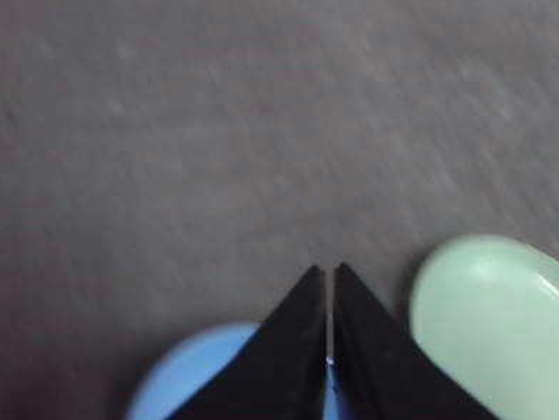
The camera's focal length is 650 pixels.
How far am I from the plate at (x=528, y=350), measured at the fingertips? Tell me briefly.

Approximately 43.8 centimetres.

